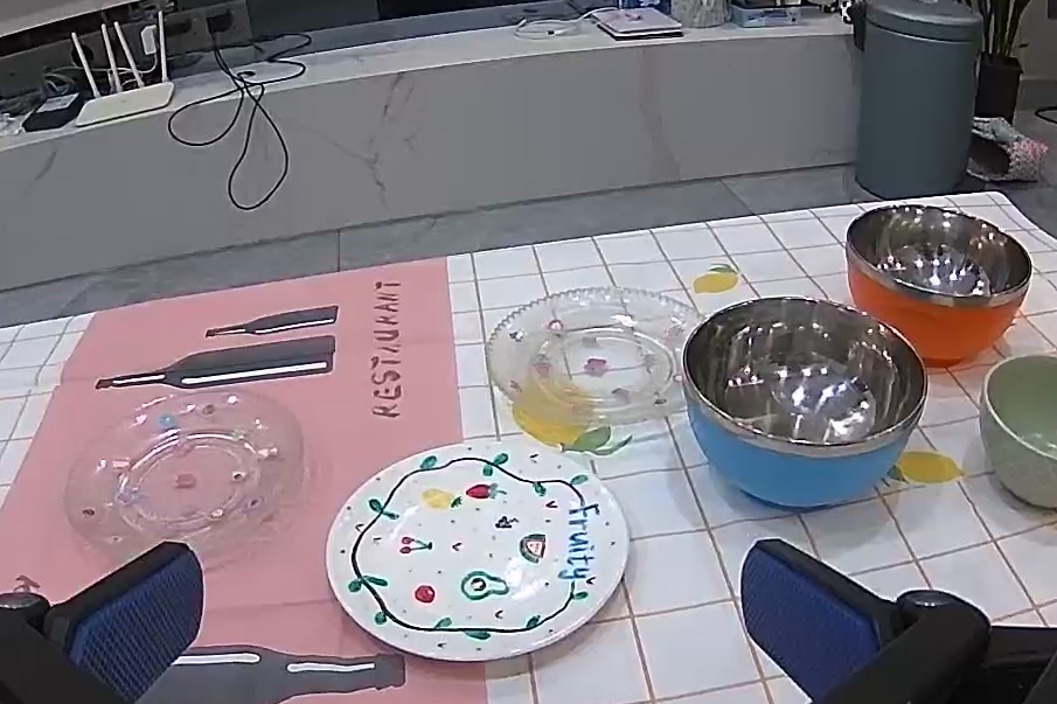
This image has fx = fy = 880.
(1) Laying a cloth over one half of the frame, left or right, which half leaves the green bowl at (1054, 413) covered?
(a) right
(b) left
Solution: (a) right
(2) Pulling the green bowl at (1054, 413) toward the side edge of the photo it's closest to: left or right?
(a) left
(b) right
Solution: (b) right
